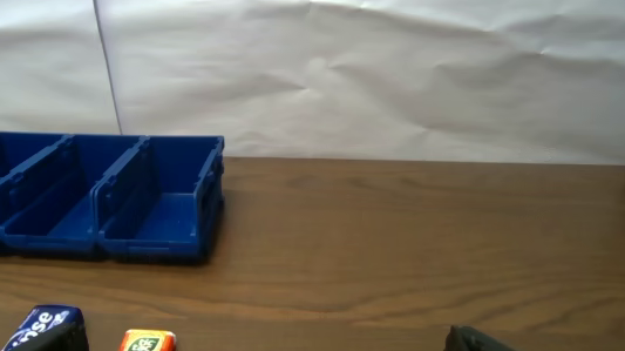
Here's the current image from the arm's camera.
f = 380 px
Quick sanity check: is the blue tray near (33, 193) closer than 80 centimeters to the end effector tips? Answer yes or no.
Yes

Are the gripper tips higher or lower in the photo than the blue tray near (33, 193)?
Lower

